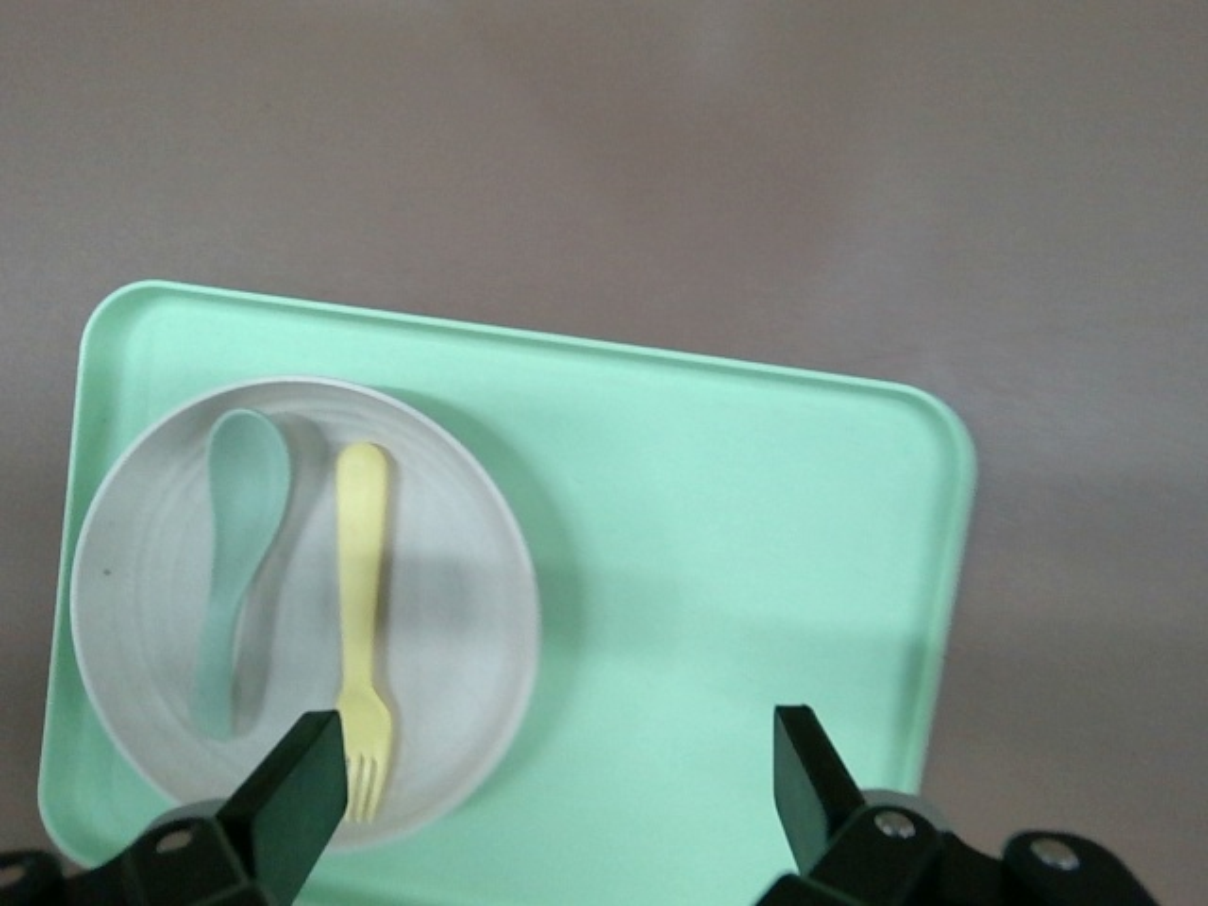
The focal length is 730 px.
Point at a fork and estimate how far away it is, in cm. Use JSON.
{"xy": [363, 604], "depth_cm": 31.1}
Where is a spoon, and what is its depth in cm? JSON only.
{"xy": [236, 548], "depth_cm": 30.3}
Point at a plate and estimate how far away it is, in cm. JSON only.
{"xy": [455, 587], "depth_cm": 31.4}
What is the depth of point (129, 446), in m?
0.294
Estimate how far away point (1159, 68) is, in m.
0.287
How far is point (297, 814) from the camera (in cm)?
12.6
